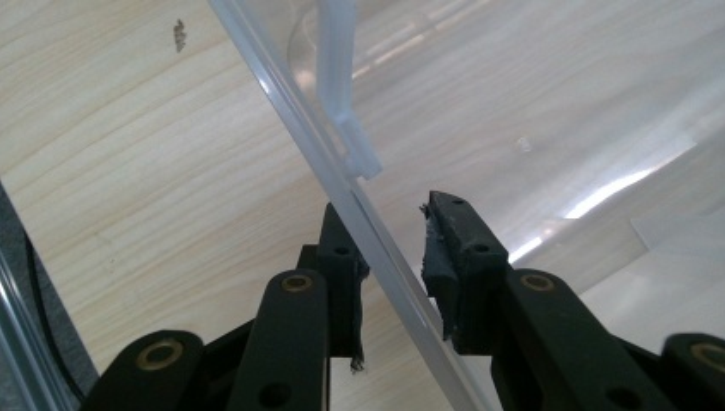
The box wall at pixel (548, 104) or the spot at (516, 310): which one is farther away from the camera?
The box wall at pixel (548, 104), by depth.
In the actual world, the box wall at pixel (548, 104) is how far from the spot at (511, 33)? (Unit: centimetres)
That's roughly 3.7 centimetres.
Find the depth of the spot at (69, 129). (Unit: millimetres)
Close to 180 millimetres.
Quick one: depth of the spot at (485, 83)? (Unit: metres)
Close to 0.171 metres.
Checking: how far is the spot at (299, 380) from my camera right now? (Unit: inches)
About 2.0 inches from the camera.
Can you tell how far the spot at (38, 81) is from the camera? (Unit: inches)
Close to 7.2 inches.
